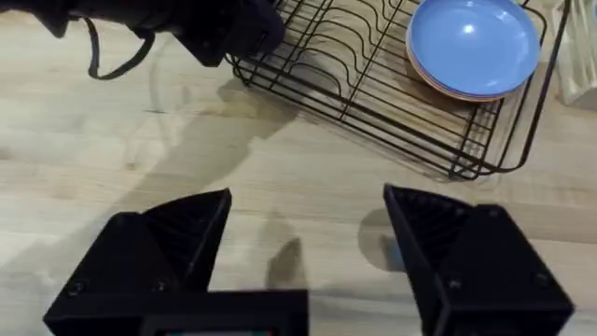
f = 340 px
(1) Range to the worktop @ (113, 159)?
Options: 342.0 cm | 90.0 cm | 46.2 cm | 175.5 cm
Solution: 46.2 cm
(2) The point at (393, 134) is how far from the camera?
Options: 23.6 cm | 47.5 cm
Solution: 47.5 cm
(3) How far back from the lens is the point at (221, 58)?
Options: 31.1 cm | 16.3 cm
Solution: 31.1 cm
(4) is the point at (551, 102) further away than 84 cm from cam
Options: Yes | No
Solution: No
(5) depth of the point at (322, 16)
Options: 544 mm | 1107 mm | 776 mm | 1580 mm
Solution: 544 mm
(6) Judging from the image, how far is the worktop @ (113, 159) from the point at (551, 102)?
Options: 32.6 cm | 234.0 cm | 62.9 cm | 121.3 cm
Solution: 62.9 cm
